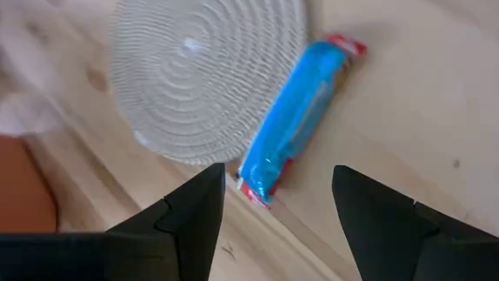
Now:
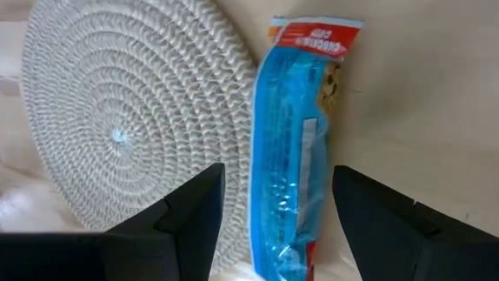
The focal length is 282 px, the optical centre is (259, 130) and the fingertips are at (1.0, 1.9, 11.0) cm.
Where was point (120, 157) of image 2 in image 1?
[181, 57]
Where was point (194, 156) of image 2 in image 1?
[237, 82]
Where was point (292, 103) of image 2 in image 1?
[321, 70]
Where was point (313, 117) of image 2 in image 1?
[328, 81]
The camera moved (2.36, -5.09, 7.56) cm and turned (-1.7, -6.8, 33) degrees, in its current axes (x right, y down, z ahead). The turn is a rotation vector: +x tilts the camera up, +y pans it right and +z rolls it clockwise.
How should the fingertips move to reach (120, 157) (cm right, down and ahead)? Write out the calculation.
Same point in image 1: (181, 57)
Lens distortion: small
With the camera's turn undone = (181, 57) rotated by (1.7, 6.8, -33) degrees = (186, 95)
Disparity in x = 186 − 120 = 66 px
Pixels from centre = 186 − 259 = -73 px
Depth = (focal length × move right − pixels from centre × move ahead) ÷ disparity = (282 × 2.36 − (-73) × 7.56) ÷ 66 = (665.52 − (-551.88)) ÷ 66 = 1217.4 ÷ 66 = 18.4 cm
Right of the camera = (x − centre x) × depth ÷ focal length = (120 − 259) × 18.4 ÷ 282 = -9.1 cm
Down from the camera = (y − centre y) × depth ÷ focal length = (157 − 130) × 18.4 ÷ 282 = 1.8 cm
Offset = (right, down, depth) − fingertips = (-9.1, 1.8, 18.4) − (1.0, 1.9, 11.0) = (-10.1, -0.1, 7.4) cm
Would closing now pinch that exact spot? no
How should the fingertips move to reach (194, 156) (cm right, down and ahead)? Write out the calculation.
Same point in image 1: (237, 82)
Lens distortion: small
With the camera's turn undone = (237, 82) rotated by (1.7, 6.8, -33) degrees = (244, 85)
Disparity in y = 85 − 156 = -71 px
Pixels from centre = 85 − 130 = -45 px
Depth = (focal length × move down − pixels from centre × move ahead) ÷ disparity = (282 × (-5.09) − (-45) × 7.56) ÷ (-71) = (-1435.38 − (-340.2)) ÷ (-71) = -1095.18 ÷ (-71) = 15.4 cm
Right of the camera = (x − centre x) × depth ÷ focal length = (194 − 259) × 15.4 ÷ 282 = -3.5 cm
Down from the camera = (y − centre y) × depth ÷ focal length = (156 − 130) × 15.4 ÷ 282 = 1.4 cm
Offset = (right, down, depth) − fingertips = (-3.5, 1.4, 15.4) − (1.0, 1.9, 11.0) = (-4.5, -0.5, 4.4) cm
Would closing now pinch that exact spot? no
